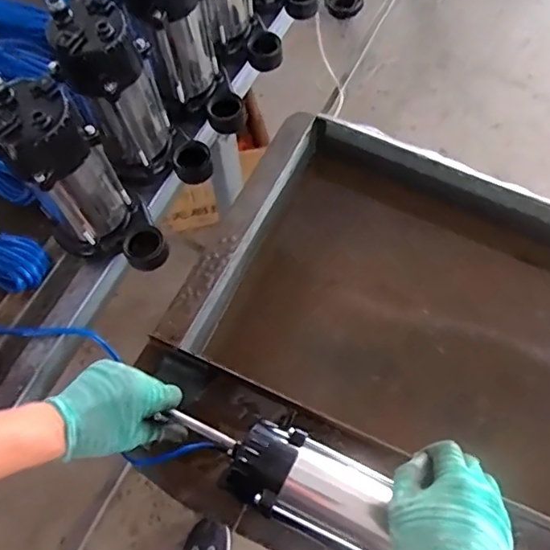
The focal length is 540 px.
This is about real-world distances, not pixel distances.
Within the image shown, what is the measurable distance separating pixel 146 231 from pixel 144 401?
0.244 m

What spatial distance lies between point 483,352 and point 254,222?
0.441 metres

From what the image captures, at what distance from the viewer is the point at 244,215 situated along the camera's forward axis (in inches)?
30.58

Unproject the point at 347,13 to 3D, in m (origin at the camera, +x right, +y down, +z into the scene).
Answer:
(0.274, -0.974, 2.022)

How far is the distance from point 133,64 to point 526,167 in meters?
1.626

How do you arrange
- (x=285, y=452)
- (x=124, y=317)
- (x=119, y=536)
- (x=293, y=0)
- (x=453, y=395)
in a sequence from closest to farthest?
1. (x=285, y=452)
2. (x=453, y=395)
3. (x=293, y=0)
4. (x=119, y=536)
5. (x=124, y=317)

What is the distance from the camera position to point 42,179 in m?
0.590

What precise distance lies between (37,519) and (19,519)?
1.57 inches

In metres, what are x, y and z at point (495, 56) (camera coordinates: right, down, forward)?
(0.842, -0.830, 2.023)

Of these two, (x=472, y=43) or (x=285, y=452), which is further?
(x=472, y=43)

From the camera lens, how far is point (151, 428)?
597mm

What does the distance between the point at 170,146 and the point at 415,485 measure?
22.55 inches

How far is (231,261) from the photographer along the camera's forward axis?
75.9cm

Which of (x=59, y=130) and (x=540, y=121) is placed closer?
(x=59, y=130)

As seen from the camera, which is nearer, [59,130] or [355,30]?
[59,130]

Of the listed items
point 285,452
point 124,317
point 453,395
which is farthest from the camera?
point 124,317

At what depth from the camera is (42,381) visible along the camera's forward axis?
74.0cm

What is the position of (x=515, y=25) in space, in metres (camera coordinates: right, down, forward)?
(0.911, -0.945, 2.014)

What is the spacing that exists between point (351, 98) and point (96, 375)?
1.454 meters

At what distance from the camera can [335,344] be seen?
1.004 metres

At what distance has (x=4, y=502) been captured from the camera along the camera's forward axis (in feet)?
4.388

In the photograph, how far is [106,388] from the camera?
576 mm

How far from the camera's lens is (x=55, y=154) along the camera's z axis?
0.587 metres
